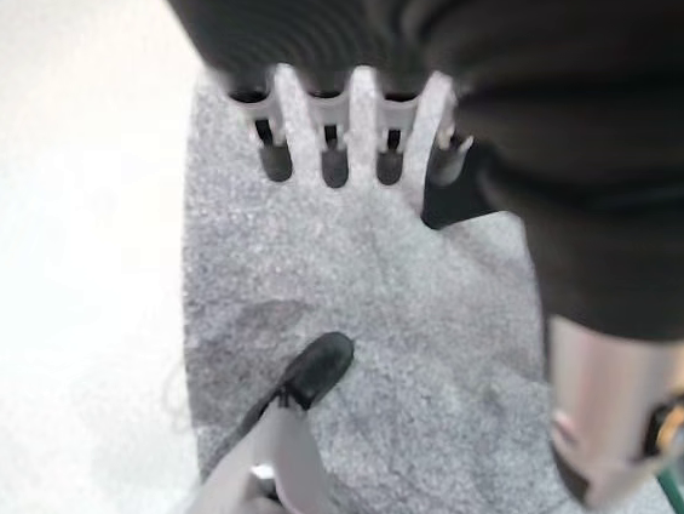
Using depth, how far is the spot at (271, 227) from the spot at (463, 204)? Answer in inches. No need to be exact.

About 12 in

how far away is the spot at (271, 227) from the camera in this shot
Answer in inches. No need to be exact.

About 25 in

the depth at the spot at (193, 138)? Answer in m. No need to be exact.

About 0.66 m

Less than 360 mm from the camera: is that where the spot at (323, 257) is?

No

